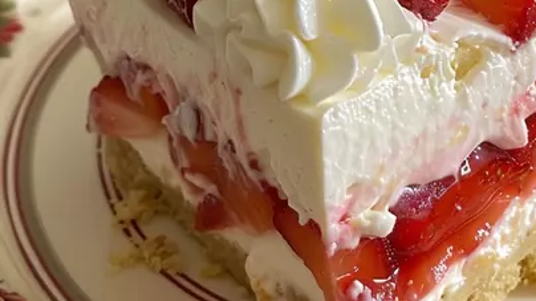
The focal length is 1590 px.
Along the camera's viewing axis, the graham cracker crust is 29.5 cm out.
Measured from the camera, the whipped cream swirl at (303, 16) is 25.9 cm away.
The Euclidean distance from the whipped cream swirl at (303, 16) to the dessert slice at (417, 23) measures 2.0 cm.
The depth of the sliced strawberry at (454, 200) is 28.6 cm.
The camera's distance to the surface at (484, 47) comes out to 27.6 cm.
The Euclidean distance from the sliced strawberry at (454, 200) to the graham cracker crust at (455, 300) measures 2.2 cm.
